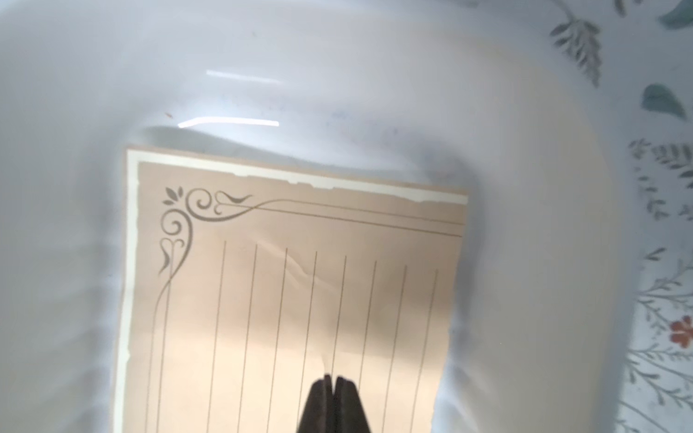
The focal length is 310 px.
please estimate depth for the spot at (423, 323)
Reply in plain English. Judging by eye, the spot at (423, 323) is 5.3 in from the camera.
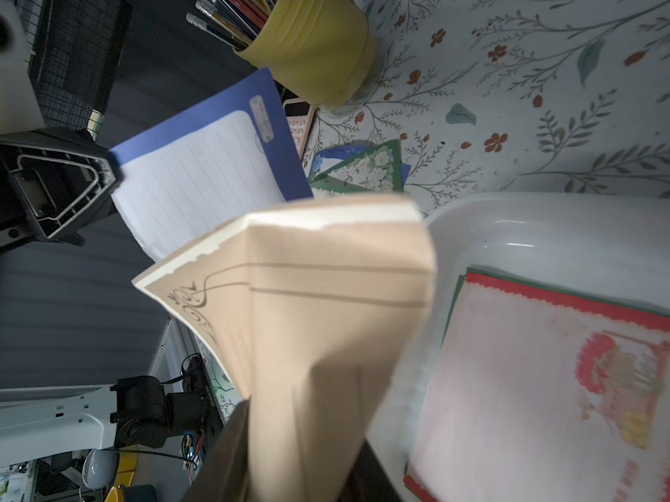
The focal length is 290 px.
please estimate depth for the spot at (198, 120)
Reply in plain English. Judging by eye, the spot at (198, 120) is 6.2 in from the camera.
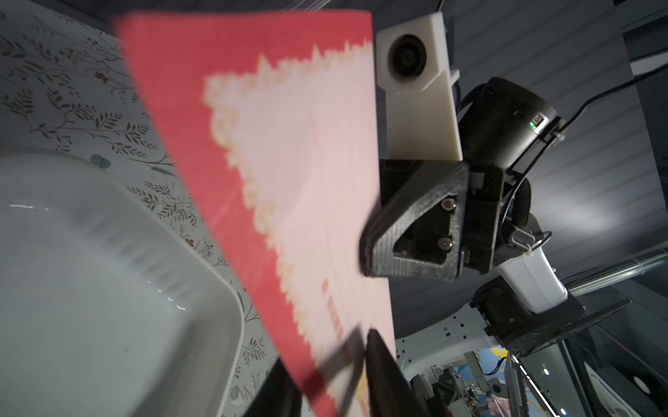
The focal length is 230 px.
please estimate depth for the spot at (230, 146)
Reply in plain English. Judging by eye, the spot at (230, 146) is 1.5 in from the camera.
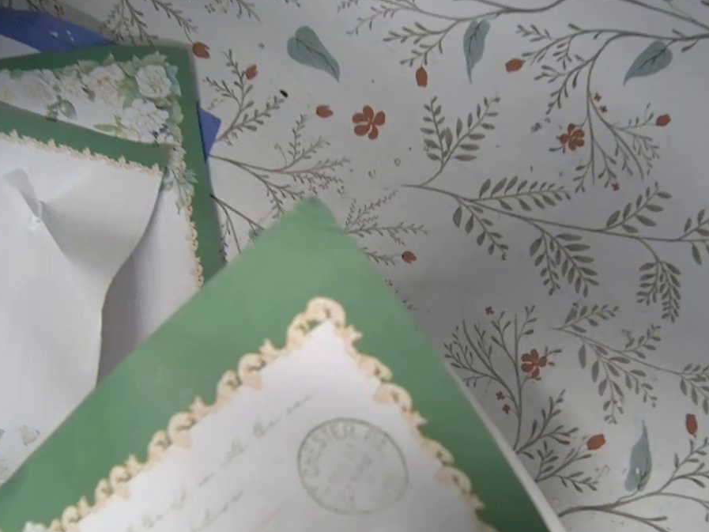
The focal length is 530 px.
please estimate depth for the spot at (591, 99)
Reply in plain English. Judging by eye, the spot at (591, 99) is 11.4 in from the camera.
